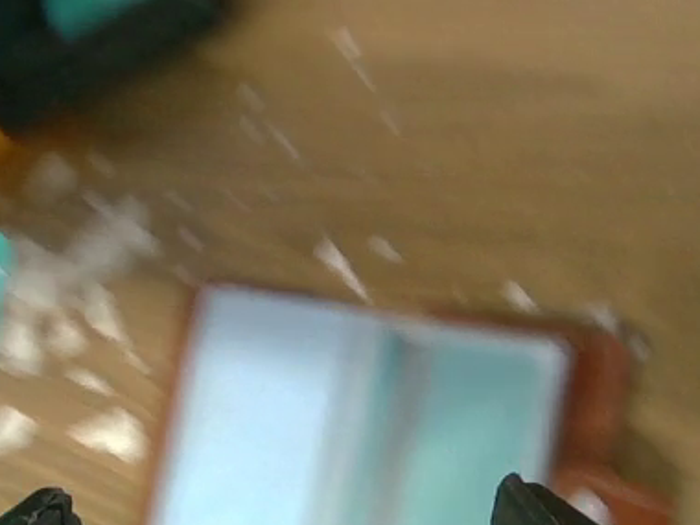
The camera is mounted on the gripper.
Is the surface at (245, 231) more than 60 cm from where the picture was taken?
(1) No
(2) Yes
1
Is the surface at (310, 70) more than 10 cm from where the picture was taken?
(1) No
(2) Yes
2
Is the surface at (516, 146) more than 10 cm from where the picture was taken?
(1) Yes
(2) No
1
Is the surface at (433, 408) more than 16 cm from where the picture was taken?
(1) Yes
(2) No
1
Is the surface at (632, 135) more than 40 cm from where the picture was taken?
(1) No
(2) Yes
1
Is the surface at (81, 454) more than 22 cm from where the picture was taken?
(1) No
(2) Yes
2
